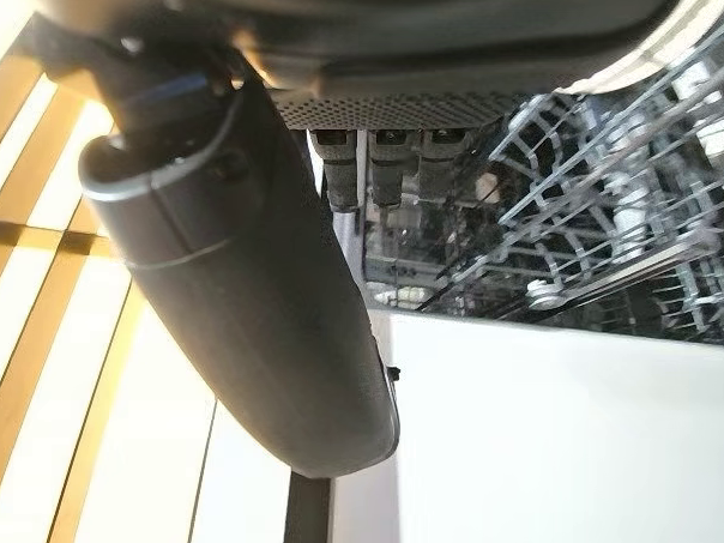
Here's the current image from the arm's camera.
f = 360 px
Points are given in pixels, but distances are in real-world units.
> Checking: how far is point (247, 321) from point (366, 399)? Reply in plain English.
Approximately 3.9 cm.
> Are the camera and point (366, 399) more than 15 cm apart? Return a boolean.
false
> From the camera, how far is point (247, 321)? Reply in plain English.
It's 5.9 cm away.
> From where this photo was taken, how far away is point (305, 100)? Reply in plain English.
Somewhere near 6.4 cm.
> Give me the range from the camera to point (297, 315). Reply in plain English.
6.3 cm from the camera.
> Tell me the distance from the camera to point (711, 1). Reply in plain English.
Its depth is about 6.6 cm.
